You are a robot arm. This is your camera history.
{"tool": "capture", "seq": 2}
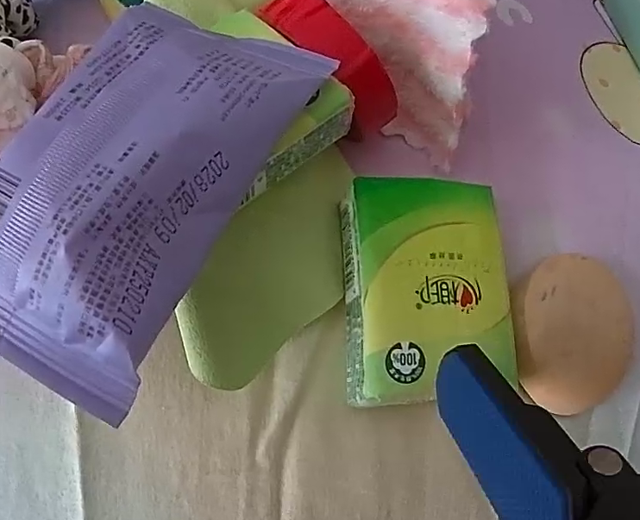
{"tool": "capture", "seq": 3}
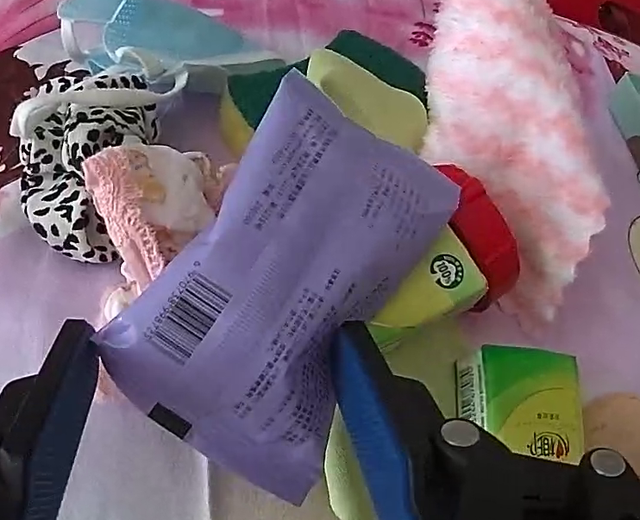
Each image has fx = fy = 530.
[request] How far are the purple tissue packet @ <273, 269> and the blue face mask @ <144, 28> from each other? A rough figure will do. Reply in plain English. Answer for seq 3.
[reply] About 14 cm.
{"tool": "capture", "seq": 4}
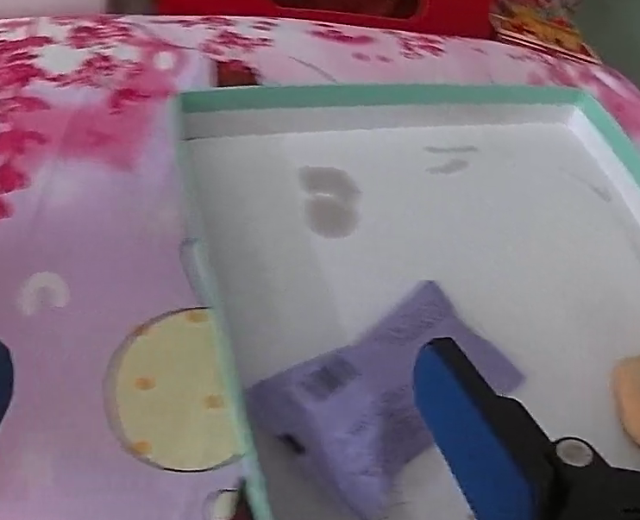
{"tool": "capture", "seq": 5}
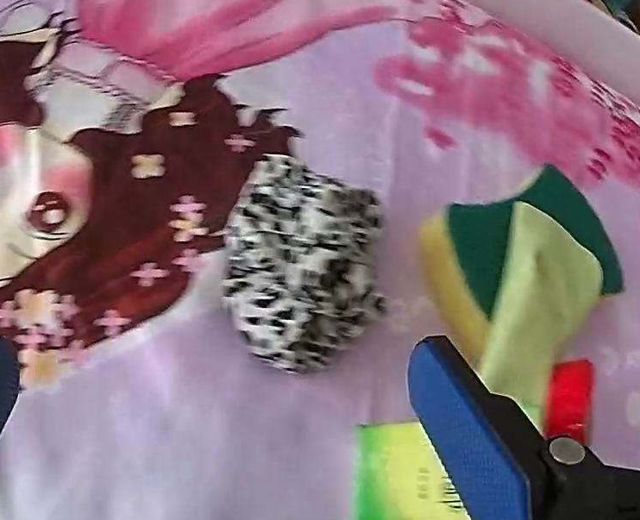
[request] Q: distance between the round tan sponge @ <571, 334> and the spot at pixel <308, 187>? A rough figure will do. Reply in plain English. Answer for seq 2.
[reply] It comes to 10 cm.
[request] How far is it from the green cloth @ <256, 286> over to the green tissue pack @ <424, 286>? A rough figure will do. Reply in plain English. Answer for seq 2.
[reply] 5 cm or so.
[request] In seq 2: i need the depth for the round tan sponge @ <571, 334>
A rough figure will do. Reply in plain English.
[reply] Depth: 15 cm.
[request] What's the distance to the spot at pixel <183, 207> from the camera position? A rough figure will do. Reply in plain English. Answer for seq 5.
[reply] 21 cm from the camera.
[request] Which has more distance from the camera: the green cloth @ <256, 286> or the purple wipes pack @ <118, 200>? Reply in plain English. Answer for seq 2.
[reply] The green cloth is further.
